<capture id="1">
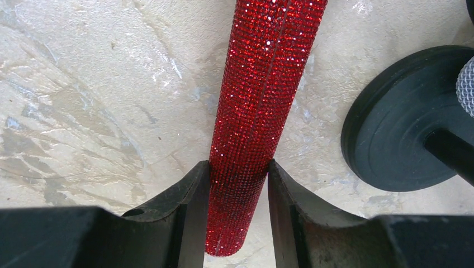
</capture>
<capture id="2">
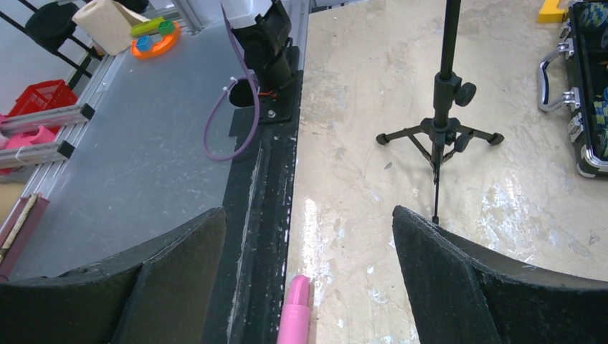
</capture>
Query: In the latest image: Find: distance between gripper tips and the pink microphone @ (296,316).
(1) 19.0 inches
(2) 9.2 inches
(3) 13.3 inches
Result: (2)
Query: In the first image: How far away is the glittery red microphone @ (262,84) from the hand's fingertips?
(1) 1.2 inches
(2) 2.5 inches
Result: (2)
